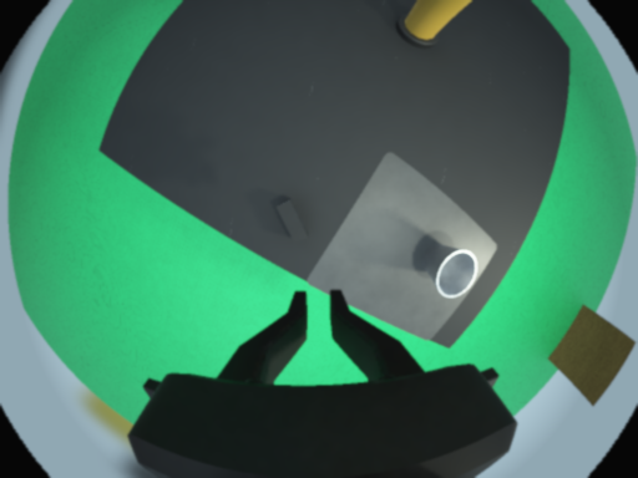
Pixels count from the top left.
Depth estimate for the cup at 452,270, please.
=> 37.6 centimetres.
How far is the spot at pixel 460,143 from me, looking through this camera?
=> Its depth is about 34.1 centimetres.
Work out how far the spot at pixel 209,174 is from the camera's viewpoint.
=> Estimated at 35.3 centimetres.
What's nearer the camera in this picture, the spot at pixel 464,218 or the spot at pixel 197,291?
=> The spot at pixel 464,218 is in front.
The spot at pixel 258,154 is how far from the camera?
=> 34.7 centimetres or so.
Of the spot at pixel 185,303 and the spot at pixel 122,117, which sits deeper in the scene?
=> The spot at pixel 185,303 is further away.
